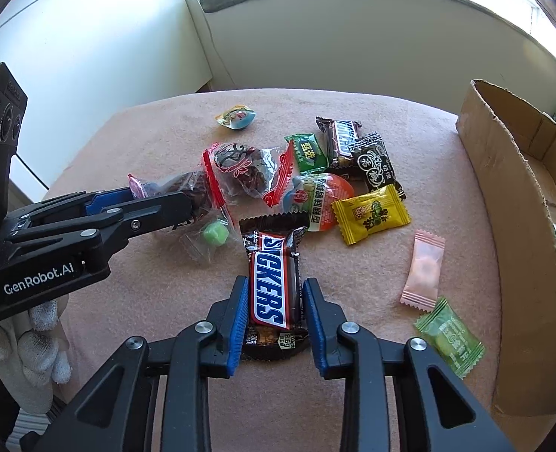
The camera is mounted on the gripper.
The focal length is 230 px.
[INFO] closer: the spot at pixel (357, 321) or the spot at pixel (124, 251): the spot at pixel (357, 321)
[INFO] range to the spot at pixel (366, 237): 0.135 metres
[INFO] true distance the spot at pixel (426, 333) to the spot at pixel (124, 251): 0.220 metres
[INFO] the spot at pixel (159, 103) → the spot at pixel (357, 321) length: 0.408 metres
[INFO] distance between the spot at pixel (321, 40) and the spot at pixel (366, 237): 0.592 metres
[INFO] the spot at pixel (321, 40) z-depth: 0.455 metres
